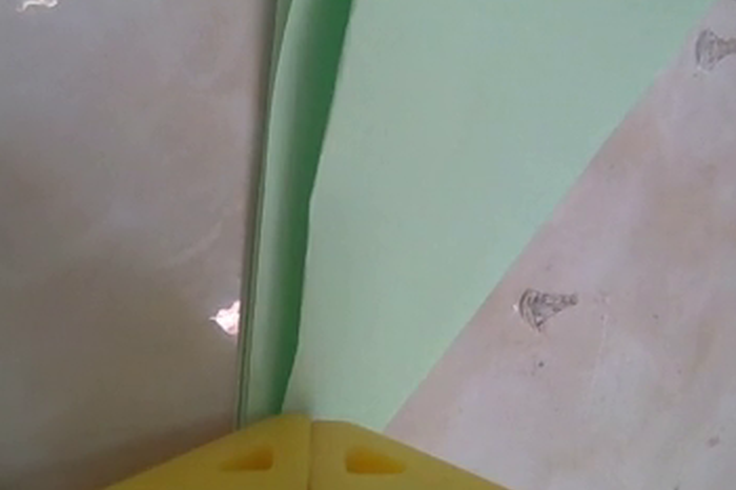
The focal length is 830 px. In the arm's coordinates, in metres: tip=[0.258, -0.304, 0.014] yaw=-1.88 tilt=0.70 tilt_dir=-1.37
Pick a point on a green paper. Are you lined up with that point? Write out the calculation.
Green paper: pixel (549, 7)
Going straight down, the gripper lands at: (297, 453)
Offset right in the picture ≈ 0.038 m
Offset up in the picture ≈ 0.051 m
Picture right, in the arm's axes = (cos(yaw), sin(yaw)) = (cos(-1.88), sin(-1.88)) = (-0.304, -0.953)
Picture up, in the arm's axes = (-sin(yaw), cos(yaw)) = (0.953, -0.304)
Move = offset right × picture right + offset up × picture up = 0.038 × (-0.304, -0.953) + 0.051 × (0.953, -0.304) = (0.037, -0.052) m
Goal = tip + move = (0.258, -0.304) + (0.037, -0.052) = (0.295, -0.356) m
Length of the move = √(0.037² + (-0.052)²) = 0.064 m
Lined up (within 0.02 m)? 0.064 ≥ 0.02, so no
